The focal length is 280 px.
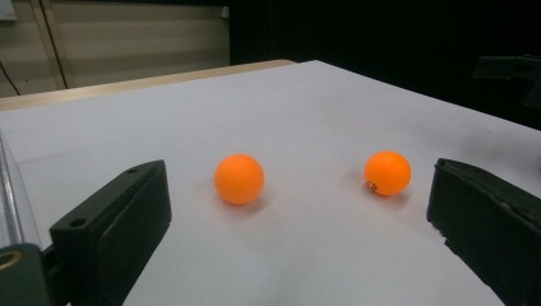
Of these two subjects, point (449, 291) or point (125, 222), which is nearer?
point (125, 222)

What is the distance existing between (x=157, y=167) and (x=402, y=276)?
17.8 cm

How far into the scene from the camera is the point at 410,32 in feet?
2.654

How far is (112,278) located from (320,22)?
116.3 cm

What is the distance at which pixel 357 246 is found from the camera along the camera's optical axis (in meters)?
0.203

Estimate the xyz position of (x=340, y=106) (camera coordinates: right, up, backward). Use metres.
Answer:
(0.108, 0.073, -0.434)

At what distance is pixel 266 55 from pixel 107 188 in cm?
133.5

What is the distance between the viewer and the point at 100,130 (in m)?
0.296

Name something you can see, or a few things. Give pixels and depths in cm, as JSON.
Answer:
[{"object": "nearer-to-tray ball", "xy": [239, 179], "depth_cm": 20.7}]

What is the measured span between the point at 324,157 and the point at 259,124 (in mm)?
97

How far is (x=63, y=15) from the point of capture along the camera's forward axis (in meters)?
1.160

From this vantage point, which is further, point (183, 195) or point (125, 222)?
point (183, 195)

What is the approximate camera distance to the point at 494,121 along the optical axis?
443 mm

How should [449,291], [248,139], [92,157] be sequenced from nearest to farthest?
[449,291] < [92,157] < [248,139]

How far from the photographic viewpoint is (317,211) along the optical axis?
230 mm

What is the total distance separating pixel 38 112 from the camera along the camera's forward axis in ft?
1.023

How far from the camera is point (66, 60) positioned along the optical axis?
1234 mm

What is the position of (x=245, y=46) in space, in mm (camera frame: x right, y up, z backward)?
(-124, 528, -1367)
